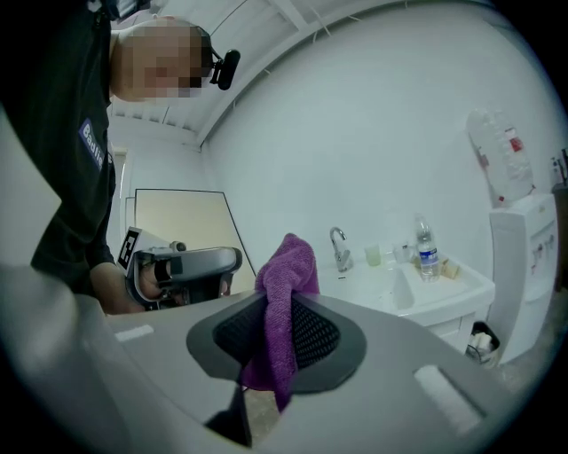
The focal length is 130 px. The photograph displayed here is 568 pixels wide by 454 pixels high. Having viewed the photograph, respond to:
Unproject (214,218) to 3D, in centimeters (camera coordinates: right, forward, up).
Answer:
(-69.5, 125.3, 5.6)

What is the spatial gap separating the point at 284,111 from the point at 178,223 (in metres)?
1.296

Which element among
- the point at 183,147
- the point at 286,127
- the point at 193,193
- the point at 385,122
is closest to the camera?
the point at 385,122

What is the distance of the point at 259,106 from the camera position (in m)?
1.052

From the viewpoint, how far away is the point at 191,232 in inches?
40.98

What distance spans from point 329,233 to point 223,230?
3.309ft

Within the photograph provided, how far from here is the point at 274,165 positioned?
102.6cm

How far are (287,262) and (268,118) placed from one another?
52.69 inches

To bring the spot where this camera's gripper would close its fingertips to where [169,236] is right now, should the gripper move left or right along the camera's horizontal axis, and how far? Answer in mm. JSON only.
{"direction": "left", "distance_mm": 920}

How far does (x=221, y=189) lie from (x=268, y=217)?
781mm

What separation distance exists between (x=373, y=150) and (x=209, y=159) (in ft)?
6.048

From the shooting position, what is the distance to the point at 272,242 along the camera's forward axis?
112.4 cm

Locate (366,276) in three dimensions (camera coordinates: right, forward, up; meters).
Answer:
(0.436, 0.622, -0.277)

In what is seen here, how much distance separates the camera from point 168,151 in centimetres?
127.9

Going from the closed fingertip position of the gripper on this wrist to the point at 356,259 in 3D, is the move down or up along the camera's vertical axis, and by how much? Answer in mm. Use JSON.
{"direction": "down", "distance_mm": 166}

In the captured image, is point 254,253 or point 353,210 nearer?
point 353,210

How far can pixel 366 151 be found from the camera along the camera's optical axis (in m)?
0.656

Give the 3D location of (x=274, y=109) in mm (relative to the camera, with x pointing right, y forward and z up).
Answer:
(-81, 962, 1004)

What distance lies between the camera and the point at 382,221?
65.5 centimetres

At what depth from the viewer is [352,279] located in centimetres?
64.3

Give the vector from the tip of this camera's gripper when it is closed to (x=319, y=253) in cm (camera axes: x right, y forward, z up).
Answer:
(24.9, 79.1, -14.8)

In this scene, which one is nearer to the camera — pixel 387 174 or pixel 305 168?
pixel 387 174

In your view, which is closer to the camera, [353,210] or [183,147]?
[353,210]

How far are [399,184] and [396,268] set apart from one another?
0.444m

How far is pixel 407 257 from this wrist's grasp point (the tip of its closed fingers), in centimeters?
76.8

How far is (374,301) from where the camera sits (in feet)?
1.510

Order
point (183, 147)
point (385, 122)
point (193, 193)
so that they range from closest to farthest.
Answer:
point (385, 122), point (193, 193), point (183, 147)
